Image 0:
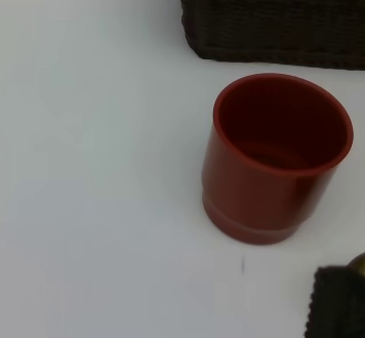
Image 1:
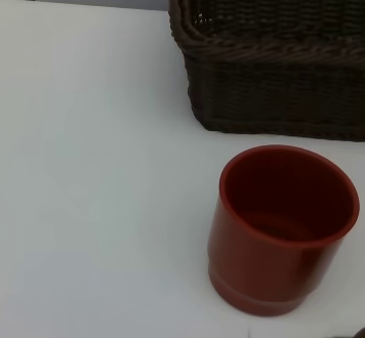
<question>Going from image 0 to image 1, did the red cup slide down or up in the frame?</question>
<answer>Down</answer>
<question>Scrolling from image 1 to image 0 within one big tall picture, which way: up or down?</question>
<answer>Down</answer>
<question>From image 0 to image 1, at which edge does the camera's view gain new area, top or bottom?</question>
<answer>Top</answer>
